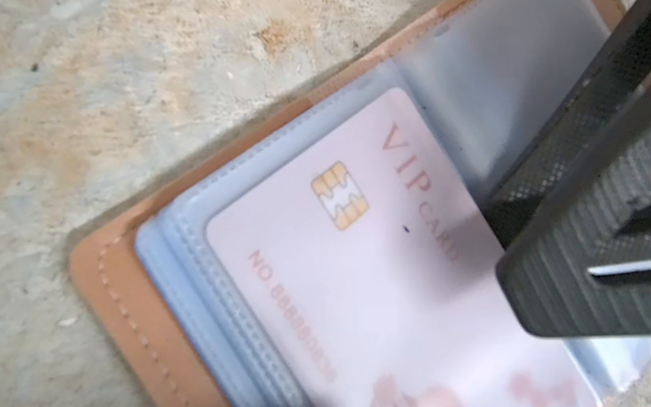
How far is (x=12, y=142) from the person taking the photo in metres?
0.092

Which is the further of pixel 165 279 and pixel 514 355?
pixel 514 355

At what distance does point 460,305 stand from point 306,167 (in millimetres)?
45

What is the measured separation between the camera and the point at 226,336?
100 millimetres

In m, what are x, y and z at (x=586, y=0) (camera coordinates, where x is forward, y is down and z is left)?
(0.161, -0.061, -0.083)

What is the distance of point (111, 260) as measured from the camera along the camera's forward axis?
95 mm

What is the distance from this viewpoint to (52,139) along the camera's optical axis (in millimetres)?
95

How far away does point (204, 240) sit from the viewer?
0.100 meters

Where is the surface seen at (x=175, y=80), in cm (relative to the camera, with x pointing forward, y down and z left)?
(10.5, -2.3, 3.0)

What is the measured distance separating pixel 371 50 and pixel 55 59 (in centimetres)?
6.7

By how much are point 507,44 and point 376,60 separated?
0.139ft

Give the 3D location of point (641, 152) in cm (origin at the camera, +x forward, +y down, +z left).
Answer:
(8.9, -0.8, -5.4)

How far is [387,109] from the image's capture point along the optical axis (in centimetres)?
12.0

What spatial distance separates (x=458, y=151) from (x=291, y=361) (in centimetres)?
6.0

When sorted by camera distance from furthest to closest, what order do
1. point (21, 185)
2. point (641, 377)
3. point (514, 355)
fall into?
point (641, 377)
point (514, 355)
point (21, 185)

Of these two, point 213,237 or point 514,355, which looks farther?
point 514,355

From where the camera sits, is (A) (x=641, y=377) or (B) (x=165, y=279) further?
(A) (x=641, y=377)

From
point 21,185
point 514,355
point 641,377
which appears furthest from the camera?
point 641,377

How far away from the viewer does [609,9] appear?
0.165m

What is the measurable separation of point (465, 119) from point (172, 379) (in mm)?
84

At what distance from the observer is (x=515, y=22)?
0.144 meters

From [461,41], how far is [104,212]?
0.093 m

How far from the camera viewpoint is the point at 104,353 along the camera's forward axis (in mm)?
93
